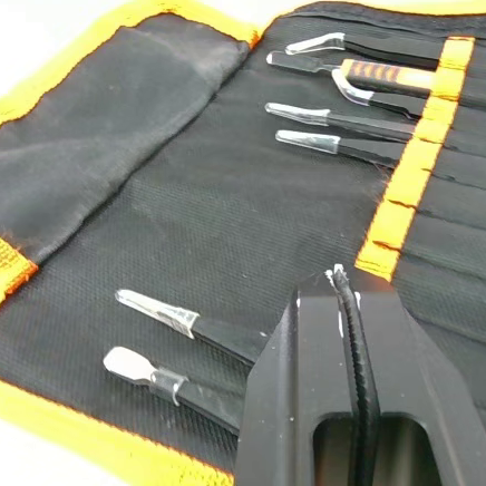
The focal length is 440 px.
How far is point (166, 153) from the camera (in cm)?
15.5
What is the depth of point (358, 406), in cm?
6.0
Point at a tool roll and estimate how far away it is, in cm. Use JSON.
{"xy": [145, 178], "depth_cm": 14.9}
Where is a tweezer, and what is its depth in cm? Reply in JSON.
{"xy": [420, 54], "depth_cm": 17.2}
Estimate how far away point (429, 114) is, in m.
0.15
